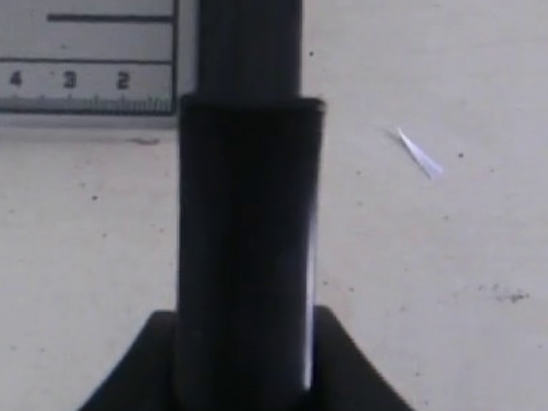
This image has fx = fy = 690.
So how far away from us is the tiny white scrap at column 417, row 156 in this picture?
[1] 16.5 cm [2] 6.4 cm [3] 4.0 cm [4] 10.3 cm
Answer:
[1] 16.5 cm
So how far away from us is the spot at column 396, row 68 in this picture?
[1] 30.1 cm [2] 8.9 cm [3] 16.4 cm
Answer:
[3] 16.4 cm
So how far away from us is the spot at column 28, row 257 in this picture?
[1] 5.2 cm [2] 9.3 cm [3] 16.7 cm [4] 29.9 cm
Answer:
[3] 16.7 cm
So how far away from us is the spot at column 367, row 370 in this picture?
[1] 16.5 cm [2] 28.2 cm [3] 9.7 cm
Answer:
[3] 9.7 cm
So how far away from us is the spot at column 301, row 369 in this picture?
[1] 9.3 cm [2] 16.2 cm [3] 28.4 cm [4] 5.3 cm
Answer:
[1] 9.3 cm
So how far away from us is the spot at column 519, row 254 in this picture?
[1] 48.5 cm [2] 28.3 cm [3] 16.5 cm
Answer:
[3] 16.5 cm
